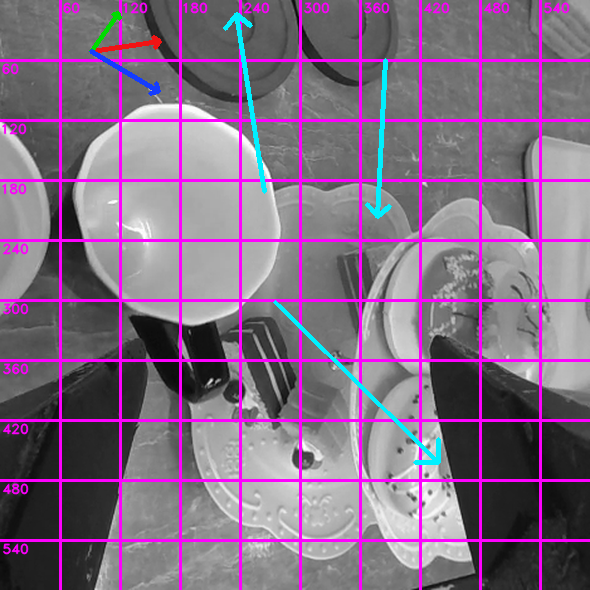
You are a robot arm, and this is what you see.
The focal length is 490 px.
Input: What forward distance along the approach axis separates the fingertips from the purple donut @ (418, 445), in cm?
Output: roughly 0.6 centimetres
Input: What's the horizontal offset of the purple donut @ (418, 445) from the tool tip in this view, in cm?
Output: right: 5.7 centimetres
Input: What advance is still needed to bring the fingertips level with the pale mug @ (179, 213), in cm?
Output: roughly 11.2 centimetres
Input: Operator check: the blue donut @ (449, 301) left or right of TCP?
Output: right
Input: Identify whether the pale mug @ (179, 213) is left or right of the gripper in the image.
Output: left
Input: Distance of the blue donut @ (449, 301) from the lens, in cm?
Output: roughly 22.7 centimetres
